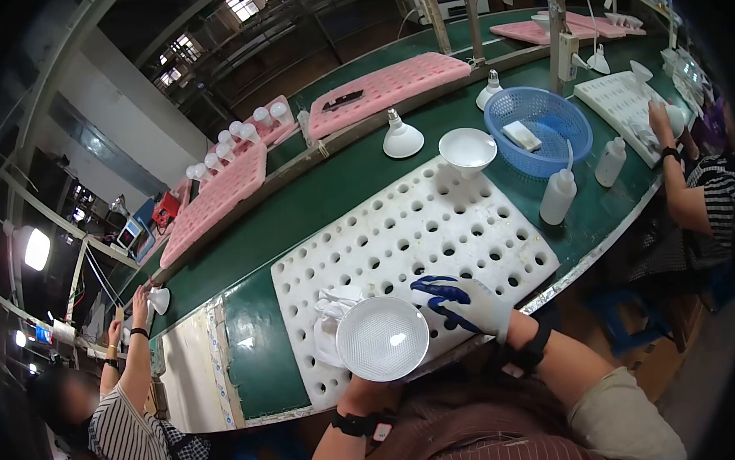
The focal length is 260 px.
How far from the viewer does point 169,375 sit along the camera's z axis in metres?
0.623

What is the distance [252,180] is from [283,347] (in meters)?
0.481

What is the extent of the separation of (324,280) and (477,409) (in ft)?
1.339

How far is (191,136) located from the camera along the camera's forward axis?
1.815 meters

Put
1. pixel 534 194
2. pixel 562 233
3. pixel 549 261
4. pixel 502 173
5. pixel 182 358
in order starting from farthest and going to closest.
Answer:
1. pixel 182 358
2. pixel 502 173
3. pixel 534 194
4. pixel 562 233
5. pixel 549 261

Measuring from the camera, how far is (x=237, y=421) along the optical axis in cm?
46.5

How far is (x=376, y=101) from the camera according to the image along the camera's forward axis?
0.693 meters

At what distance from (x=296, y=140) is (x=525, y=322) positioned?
94.5 cm

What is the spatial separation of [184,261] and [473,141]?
1058mm

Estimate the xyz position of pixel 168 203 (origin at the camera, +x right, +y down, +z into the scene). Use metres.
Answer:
(-0.969, -0.143, 0.980)

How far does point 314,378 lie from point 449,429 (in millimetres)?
274

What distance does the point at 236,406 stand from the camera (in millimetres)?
492

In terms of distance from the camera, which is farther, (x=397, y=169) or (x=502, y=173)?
(x=397, y=169)

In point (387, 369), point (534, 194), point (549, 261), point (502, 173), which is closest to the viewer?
point (387, 369)

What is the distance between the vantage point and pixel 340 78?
105.2 cm

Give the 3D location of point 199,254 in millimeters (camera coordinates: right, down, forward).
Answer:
(-629, 84, 815)

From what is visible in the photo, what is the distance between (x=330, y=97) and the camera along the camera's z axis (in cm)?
90.6

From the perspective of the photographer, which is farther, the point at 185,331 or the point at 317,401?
the point at 185,331

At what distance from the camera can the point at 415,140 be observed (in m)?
0.665

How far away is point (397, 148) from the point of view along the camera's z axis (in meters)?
0.663

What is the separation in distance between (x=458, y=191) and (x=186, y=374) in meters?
0.966

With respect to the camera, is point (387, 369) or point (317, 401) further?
point (317, 401)

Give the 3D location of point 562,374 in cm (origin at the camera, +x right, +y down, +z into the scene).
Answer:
(27.4, 19.4, 23.7)
